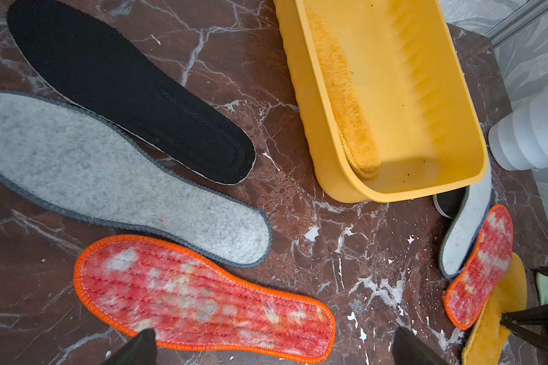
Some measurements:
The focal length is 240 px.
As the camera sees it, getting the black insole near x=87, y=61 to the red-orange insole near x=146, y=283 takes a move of 0.061 m to the right, 0.182 m down and 0.015 m back.
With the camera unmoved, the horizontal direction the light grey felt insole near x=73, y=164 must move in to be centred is right.
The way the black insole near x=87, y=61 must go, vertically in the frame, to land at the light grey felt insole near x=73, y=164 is down.
